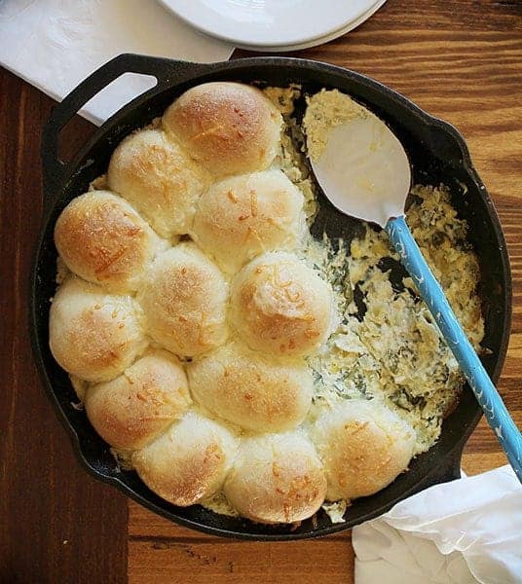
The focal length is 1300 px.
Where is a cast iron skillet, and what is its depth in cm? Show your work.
Pixel: (428, 167)
Endpoints: (46, 140), (494, 378)
Apparent size = sqrt((494 - 46)^2 + (378 - 140)^2) = 507 px
Actual size ≈ 31.4 cm
Distance from the camera = focal length * actual size / apparent size = 1300 * 31.4 / 507 = 80.5 cm
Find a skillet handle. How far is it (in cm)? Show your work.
Pixel: (88, 92)
Endpoints: (41, 155), (160, 57)
Apparent size = sqrt((160 - 41)^2 + (155 - 57)^2) = 154 px
Actual size ≈ 9.2 cm
Distance from the camera = focal length * actual size / apparent size = 1300 * 9.2 / 154 = 77.7 cm
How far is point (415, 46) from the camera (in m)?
0.858
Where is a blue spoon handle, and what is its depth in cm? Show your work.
Pixel: (459, 344)
Endpoints: (392, 219), (521, 482)
Apparent size = sqrt((521 - 392)^2 + (482 - 219)^2) = 293 px
Actual size ≈ 17.9 cm
Distance from the camera = focal length * actual size / apparent size = 1300 * 17.9 / 293 = 79.4 cm
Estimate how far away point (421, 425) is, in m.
0.835
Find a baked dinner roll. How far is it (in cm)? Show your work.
Pixel: (251, 388)
Endpoints: (188, 372), (310, 403)
Apparent size = sqrt((310 - 188)^2 + (403 - 372)^2) = 126 px
Actual size ≈ 7.6 cm
Distance from the camera = focal length * actual size / apparent size = 1300 * 7.6 / 126 = 78.4 cm
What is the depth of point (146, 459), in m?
0.793
